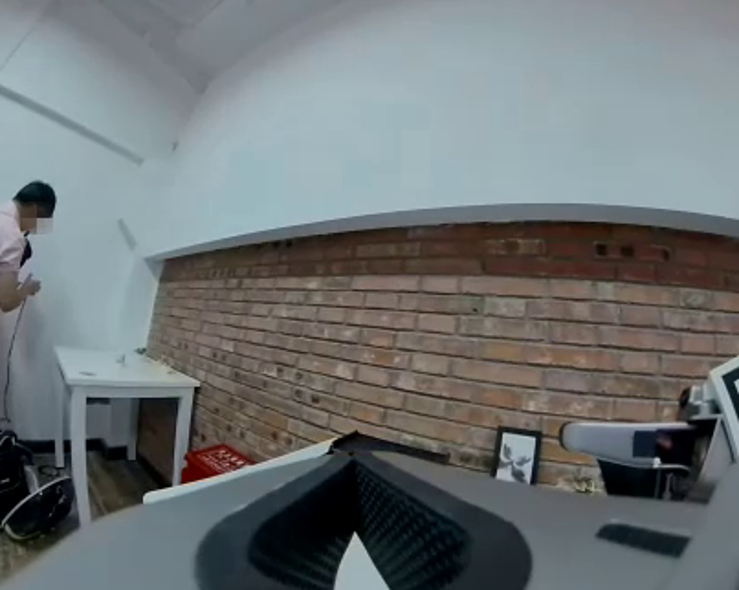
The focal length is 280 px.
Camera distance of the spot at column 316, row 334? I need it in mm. about 949 mm
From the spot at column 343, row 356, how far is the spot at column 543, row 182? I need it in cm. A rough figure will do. about 75 cm
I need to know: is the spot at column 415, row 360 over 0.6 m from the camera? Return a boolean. true
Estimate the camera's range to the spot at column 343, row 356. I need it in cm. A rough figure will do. about 88 cm
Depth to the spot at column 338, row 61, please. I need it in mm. about 1100 mm
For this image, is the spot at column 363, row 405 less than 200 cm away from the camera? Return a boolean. true
